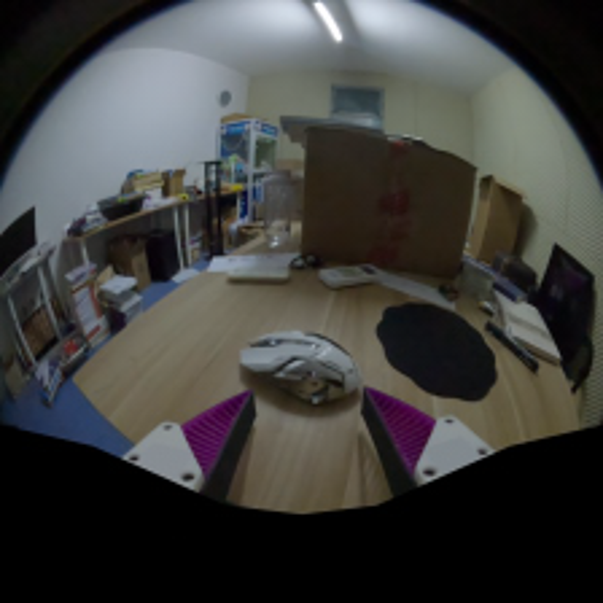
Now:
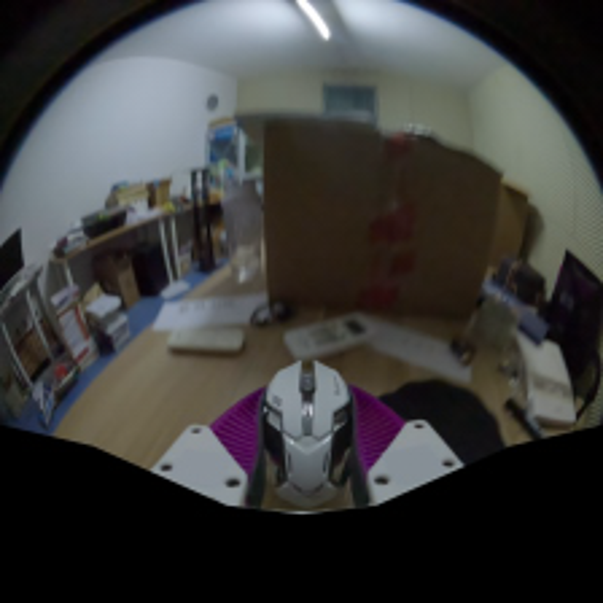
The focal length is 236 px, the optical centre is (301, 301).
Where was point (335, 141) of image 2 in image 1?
[356, 143]
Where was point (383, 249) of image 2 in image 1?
[387, 218]
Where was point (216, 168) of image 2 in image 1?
[227, 162]
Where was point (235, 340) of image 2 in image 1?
[283, 273]
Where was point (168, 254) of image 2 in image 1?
[180, 241]
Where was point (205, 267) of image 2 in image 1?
[218, 253]
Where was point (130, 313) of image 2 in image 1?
[143, 294]
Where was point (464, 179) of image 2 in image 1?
[445, 171]
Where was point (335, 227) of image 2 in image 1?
[354, 201]
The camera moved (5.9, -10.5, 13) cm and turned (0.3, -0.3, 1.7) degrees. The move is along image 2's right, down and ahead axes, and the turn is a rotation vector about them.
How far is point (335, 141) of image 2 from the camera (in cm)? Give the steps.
Match in image 1: (356, 143)
Lens distortion: too large to triangulate
Estimated depth ≈ 28.0 cm
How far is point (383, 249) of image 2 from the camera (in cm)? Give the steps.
Match in image 1: (387, 218)
Lens distortion: too large to triangulate
Estimated depth ≈ 34.9 cm
